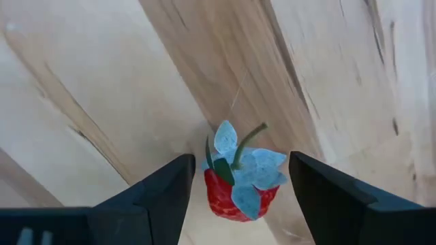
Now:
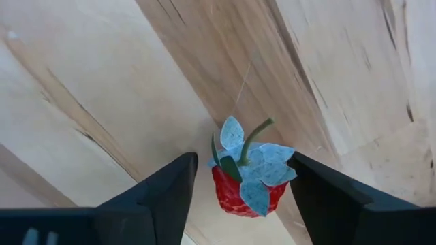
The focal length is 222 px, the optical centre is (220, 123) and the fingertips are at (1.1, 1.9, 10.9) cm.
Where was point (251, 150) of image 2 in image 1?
[244, 155]
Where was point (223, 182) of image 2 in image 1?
[215, 185]
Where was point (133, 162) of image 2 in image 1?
[125, 163]
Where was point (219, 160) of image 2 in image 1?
[213, 162]
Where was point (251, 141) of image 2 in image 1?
[244, 145]
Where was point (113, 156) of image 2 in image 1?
[106, 156]
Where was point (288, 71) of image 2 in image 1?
[283, 80]
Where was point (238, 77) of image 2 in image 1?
[234, 83]
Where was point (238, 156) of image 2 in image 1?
[231, 160]
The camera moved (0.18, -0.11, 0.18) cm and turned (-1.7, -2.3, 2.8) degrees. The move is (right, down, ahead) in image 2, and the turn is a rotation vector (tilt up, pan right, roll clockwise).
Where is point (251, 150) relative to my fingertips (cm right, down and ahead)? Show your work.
In image 1: (244, 155)
Lens distortion: small
With the camera's turn undone = (244, 155) rotated by (1.7, 2.3, -2.8) degrees = (254, 147)
Parallax in x = 254 − 251 = 3 px, too small to triangulate
Estimated depth ≈ 9.2 cm
Right of the camera = (x − centre x) × depth ÷ focal length = (251 − 220) × 9.2 ÷ 222 = 1.3 cm
Down from the camera = (y − centre y) × depth ÷ focal length = (150 − 123) × 9.2 ÷ 222 = 1.1 cm
Offset = (right, down, depth) − fingertips = (1.3, 1.1, 9.2) − (1.1, 1.9, 10.9) = (0.2, -0.8, -1.7) cm
Would closing now pinch that exact spot? maybe
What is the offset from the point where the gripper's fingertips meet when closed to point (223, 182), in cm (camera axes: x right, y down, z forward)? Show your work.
In image 1: (215, 185)
Lens distortion: small
With the camera's turn undone = (215, 185) rotated by (1.7, 2.3, -2.8) degrees = (227, 178)
Parallax in x = 227 − 223 = 4 px, too small to triangulate
Estimated depth ≈ 9.3 cm
Right of the camera = (x − centre x) × depth ÷ focal length = (223 − 220) × 9.3 ÷ 222 = 0.1 cm
Down from the camera = (y − centre y) × depth ÷ focal length = (182 − 123) × 9.3 ÷ 222 = 2.5 cm
Offset = (right, down, depth) − fingertips = (0.1, 2.5, 9.3) − (1.1, 1.9, 10.9) = (-1.0, 0.6, -1.6) cm
Would closing now pinch that exact spot? yes
